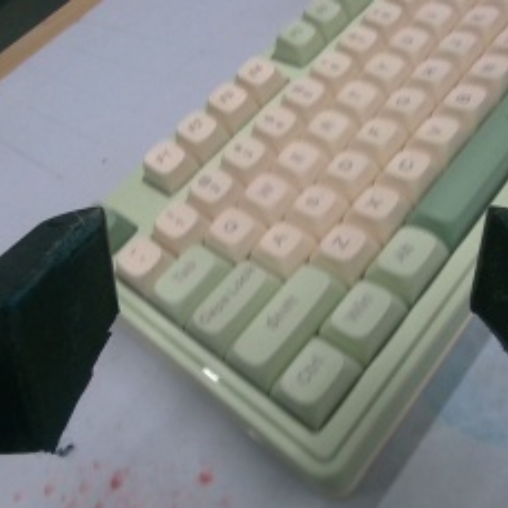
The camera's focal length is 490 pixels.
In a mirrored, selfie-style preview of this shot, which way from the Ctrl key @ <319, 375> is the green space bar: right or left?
left

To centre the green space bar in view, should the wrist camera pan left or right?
right

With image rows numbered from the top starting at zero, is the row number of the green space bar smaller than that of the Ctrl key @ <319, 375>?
yes

